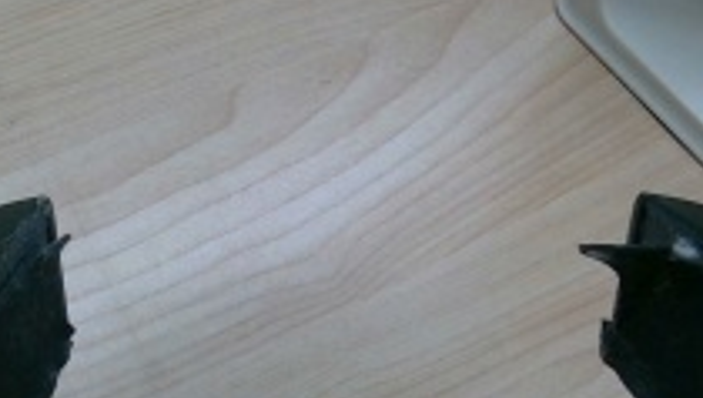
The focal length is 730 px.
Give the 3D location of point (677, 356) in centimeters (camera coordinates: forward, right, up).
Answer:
(9.5, 4.1, -2.0)

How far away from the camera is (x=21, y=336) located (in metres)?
0.088

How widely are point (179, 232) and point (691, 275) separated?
15.1cm

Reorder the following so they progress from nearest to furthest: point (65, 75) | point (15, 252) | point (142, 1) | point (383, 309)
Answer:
point (15, 252) → point (383, 309) → point (65, 75) → point (142, 1)

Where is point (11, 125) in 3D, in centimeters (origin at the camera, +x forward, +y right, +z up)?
(22.2, -10.7, 2.3)

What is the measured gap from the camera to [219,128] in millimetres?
233

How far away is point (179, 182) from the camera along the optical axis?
0.723ft

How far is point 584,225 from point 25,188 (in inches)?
6.77

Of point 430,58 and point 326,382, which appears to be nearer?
point 326,382

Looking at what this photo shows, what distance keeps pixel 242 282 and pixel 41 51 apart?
108mm

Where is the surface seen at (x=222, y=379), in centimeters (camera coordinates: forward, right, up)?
(19.0, -3.5, -4.8)

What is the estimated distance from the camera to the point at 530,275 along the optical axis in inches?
8.72

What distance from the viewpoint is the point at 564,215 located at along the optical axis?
23.5 cm

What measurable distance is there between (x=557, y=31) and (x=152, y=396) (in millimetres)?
194

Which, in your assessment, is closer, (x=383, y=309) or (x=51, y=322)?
(x=51, y=322)

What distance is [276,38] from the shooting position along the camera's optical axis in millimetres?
257

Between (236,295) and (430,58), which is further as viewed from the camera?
(430,58)

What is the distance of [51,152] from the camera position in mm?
219

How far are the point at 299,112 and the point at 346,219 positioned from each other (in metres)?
0.043

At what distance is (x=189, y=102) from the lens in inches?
9.34

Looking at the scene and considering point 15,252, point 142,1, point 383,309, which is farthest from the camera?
point 142,1

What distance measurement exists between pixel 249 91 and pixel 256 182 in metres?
0.036

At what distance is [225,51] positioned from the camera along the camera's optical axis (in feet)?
0.824
